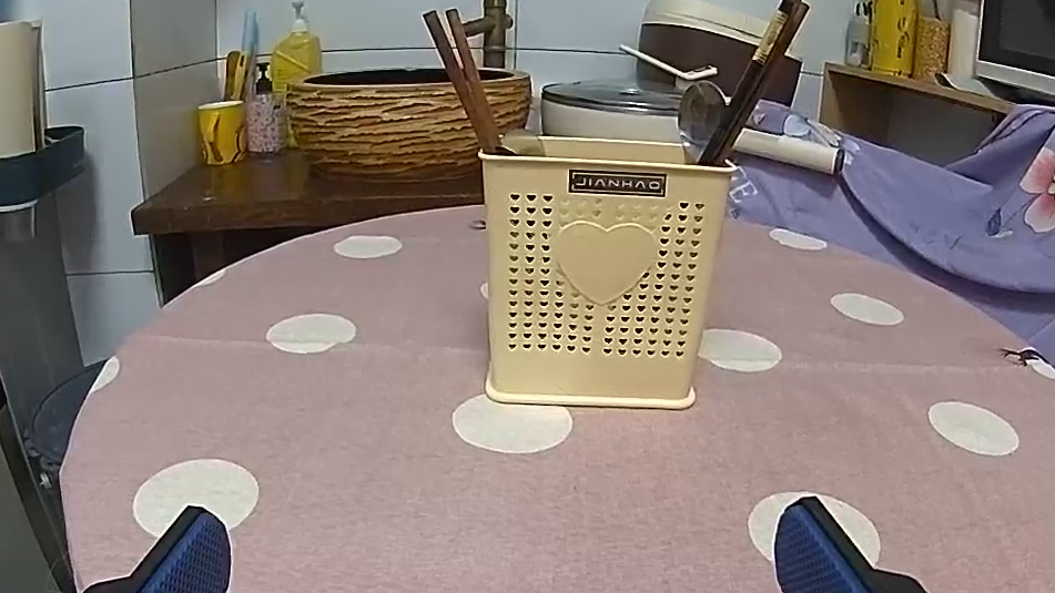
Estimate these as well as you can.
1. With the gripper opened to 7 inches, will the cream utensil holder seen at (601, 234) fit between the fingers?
Yes.
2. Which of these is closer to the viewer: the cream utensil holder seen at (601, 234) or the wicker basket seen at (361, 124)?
The cream utensil holder is nearer.
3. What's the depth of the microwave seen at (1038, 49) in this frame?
I'd estimate 81.4 centimeters.
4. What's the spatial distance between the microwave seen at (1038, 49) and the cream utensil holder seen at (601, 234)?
Close to 102.5 centimeters.
